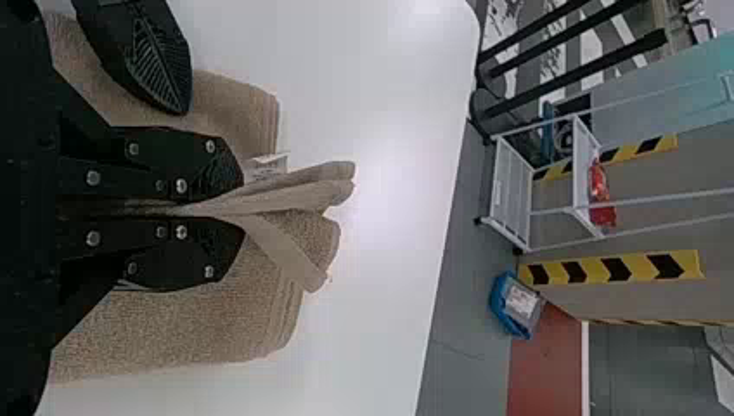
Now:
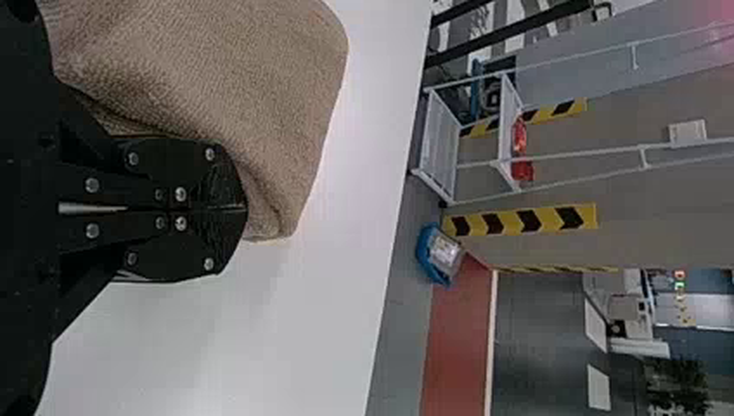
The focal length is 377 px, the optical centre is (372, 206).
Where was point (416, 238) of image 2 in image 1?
[490, 287]
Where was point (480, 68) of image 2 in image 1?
[552, 110]
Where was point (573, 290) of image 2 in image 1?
[693, 345]
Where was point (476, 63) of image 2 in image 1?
[548, 105]
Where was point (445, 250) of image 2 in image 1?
[522, 300]
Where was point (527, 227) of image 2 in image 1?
[614, 277]
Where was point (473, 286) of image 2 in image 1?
[559, 340]
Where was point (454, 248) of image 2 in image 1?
[532, 298]
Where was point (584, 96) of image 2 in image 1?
[673, 131]
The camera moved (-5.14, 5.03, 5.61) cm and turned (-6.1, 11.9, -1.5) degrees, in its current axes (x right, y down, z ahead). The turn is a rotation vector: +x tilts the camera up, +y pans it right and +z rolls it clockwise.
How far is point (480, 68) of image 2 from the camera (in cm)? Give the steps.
Match in image 1: (552, 110)
Lens distortion: small
Without the rotation = (552, 110) rotated by (6.1, -11.9, 1.5) degrees = (470, 78)
Parallax in x = 470 - 480 = -10 px
Pixels from centre = 470 - 372 = 98 px
Depth = (focal length * move right - pixels from centre * move ahead) / parallax = (377 * (-5.14) - 98 * 5.61) / (-10) = (-1937.78 - 549.78) / (-10) = -2487.56 / (-10) = 248.8 cm
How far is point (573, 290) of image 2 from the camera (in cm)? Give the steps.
Match in image 1: (693, 345)
Lens distortion: small
Without the rotation = (693, 345) rotated by (6.1, -11.9, 1.5) degrees = (567, 292)
Parallax in x = 567 - 573 = -6 px, too small to triangulate
Depth ~ 519.1 cm
